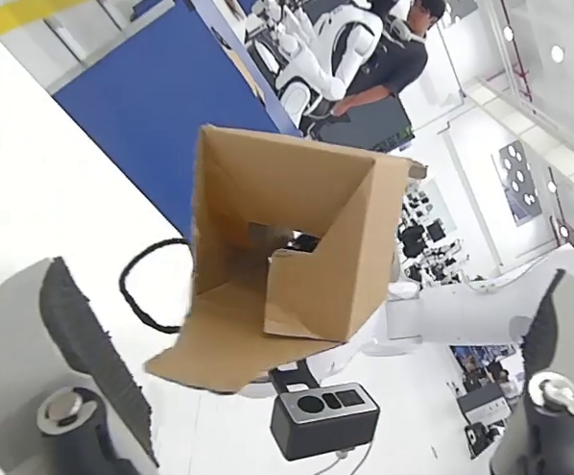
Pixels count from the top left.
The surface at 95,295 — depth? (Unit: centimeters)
52.9
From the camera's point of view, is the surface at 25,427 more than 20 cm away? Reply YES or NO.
NO
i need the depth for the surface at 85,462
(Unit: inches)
2.9
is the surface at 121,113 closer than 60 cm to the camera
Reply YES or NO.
NO
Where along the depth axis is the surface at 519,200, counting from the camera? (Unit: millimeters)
5930
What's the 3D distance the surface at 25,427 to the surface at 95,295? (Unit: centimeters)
47.6
